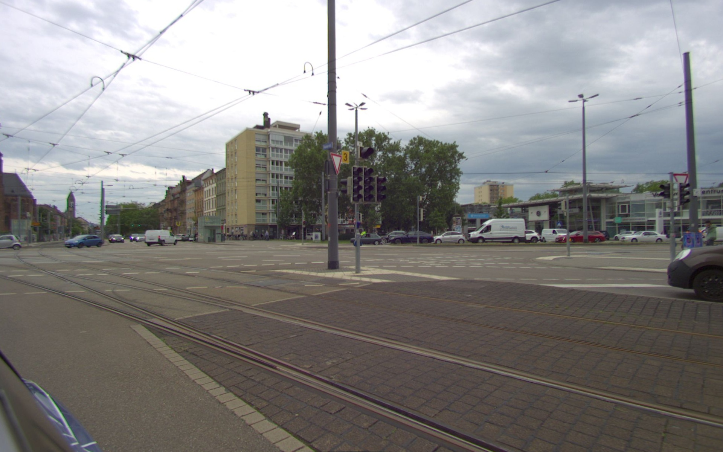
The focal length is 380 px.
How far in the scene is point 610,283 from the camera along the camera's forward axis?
986 centimetres

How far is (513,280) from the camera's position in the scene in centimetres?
1007

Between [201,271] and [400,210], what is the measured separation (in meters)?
52.5

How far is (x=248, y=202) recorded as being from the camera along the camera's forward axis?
7770cm

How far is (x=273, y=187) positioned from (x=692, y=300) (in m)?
77.1

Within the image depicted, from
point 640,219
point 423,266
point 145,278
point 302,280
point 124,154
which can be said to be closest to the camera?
point 302,280

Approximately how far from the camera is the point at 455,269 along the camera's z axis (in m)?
13.7

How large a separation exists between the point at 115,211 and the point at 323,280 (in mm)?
64132

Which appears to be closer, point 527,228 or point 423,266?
point 423,266

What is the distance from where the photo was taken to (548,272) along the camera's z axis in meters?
12.6

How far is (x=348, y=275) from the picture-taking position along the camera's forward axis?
11.8 meters

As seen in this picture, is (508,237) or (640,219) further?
(640,219)

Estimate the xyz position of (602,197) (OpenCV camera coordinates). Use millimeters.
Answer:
(41687, -4374, 63514)

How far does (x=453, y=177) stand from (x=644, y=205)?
31.2 meters

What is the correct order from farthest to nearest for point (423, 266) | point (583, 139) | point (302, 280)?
1. point (583, 139)
2. point (423, 266)
3. point (302, 280)

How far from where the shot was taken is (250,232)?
7157cm

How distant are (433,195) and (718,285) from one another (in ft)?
191

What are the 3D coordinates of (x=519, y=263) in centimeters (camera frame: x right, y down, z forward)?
(765, 175, 1755)

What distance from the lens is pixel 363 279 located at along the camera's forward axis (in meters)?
10.6

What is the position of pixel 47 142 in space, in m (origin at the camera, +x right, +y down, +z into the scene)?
(-14.31, -3.72, 17.40)

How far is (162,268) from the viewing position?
1527 centimetres

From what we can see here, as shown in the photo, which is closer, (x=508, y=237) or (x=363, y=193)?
(x=363, y=193)

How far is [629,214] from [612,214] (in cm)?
258
